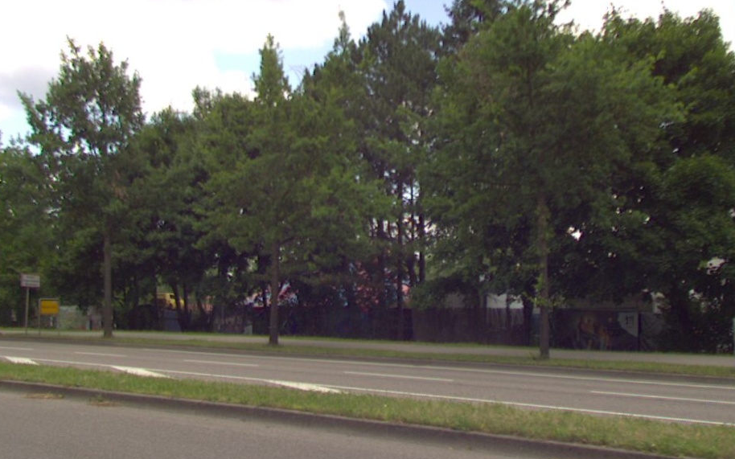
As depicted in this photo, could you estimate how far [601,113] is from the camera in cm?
1965

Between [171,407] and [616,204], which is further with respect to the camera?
[616,204]

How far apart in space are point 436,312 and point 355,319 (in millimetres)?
4318

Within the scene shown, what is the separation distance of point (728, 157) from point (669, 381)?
10471 millimetres

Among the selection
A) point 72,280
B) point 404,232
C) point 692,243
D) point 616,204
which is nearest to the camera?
point 692,243

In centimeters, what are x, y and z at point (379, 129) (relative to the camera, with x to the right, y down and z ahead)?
(49, -440, 3682)

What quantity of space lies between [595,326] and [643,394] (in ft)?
63.1

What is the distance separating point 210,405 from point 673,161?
767 inches

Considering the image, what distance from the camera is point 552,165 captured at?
67.4 feet

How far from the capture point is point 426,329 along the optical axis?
124 feet

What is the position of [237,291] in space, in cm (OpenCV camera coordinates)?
(-689, 319, 4204)

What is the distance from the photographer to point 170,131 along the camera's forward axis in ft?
156

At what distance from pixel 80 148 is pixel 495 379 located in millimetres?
22285

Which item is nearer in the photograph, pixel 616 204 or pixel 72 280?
pixel 616 204

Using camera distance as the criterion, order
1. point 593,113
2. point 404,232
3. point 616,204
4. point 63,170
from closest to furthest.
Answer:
point 593,113
point 616,204
point 63,170
point 404,232

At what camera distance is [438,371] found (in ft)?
64.0

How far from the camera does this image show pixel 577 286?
26457mm

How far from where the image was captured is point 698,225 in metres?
23.0

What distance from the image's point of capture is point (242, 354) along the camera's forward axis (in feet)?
84.1

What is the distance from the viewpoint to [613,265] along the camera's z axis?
25281 millimetres

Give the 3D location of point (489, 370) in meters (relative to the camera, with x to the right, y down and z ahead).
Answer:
(3.03, 3.41, 19.91)

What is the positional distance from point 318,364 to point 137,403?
11445 mm

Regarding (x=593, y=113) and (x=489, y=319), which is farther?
(x=489, y=319)
